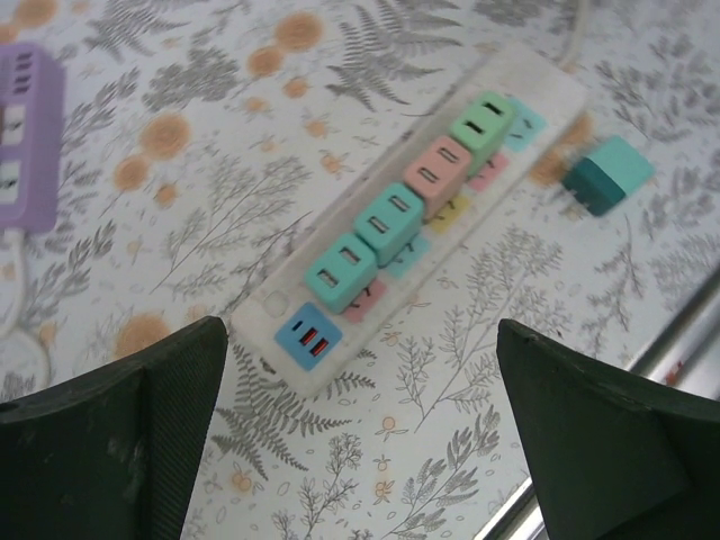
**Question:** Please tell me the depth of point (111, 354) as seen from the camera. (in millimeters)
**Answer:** 326 millimeters

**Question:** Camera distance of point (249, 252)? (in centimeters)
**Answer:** 33.8 centimeters

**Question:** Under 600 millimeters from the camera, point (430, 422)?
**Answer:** yes

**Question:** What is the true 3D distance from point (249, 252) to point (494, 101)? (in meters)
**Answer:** 0.202 meters

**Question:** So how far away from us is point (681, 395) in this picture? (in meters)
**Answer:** 0.082 meters

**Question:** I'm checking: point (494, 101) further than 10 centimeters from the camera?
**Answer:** yes

